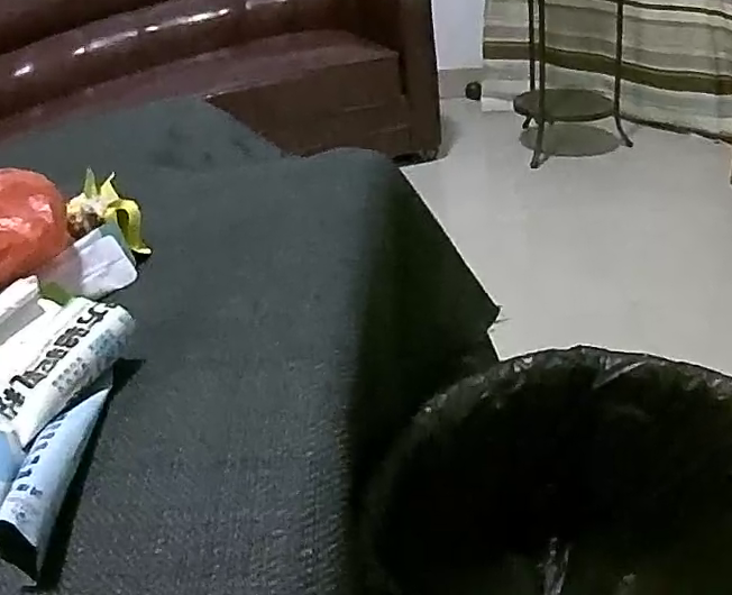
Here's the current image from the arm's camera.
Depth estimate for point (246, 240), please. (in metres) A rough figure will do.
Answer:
0.27 m.
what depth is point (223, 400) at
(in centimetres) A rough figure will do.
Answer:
18 cm.
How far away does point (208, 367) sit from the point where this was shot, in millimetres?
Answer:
194 mm.
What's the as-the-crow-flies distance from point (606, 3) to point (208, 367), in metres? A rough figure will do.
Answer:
1.87 m.
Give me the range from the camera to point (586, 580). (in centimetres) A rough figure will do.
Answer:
33 cm.
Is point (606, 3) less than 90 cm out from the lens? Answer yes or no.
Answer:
No.
